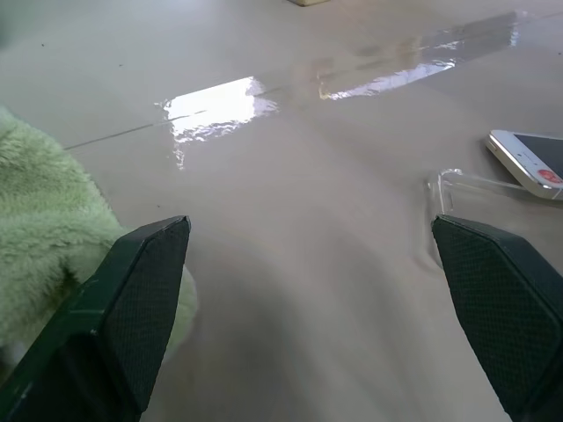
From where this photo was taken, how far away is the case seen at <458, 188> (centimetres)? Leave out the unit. 17.7
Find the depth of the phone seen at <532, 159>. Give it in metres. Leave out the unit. 0.186
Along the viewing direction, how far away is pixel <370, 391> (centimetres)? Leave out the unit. 11.3
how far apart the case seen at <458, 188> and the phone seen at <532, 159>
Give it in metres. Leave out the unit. 0.049
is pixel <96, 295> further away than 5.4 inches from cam No
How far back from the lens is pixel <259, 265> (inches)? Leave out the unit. 5.6
